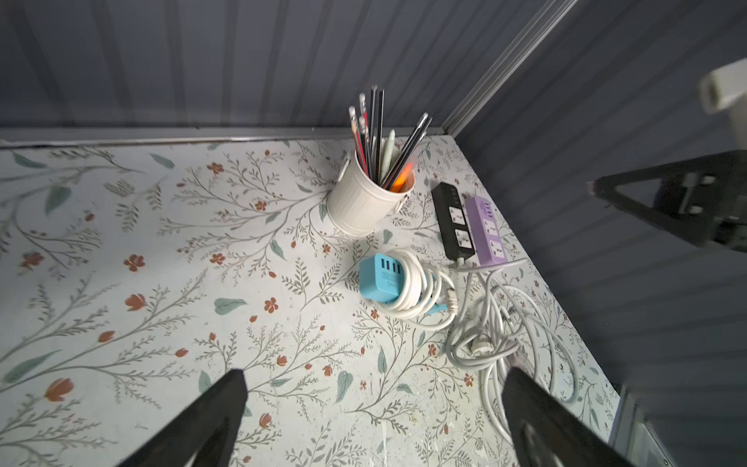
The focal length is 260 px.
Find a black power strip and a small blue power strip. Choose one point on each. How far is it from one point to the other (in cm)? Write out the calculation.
Black power strip: at (449, 213), depth ≈ 52.1 cm
Small blue power strip: at (379, 269), depth ≈ 33.2 cm
Gap in the image plane ≈ 16.5 cm
Depth gap = 52.1 - 33.2 = 18.9 cm
Total distance = √(gap in the image plane² + depth gap²) = √(16.5² + 18.9²) = 25.1 cm
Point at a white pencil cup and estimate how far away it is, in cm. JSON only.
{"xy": [359, 203], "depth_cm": 35.8}
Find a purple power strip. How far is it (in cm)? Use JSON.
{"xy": [481, 218], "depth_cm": 56.4}
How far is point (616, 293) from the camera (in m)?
0.571
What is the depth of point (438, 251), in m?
0.500
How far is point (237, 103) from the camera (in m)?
0.391
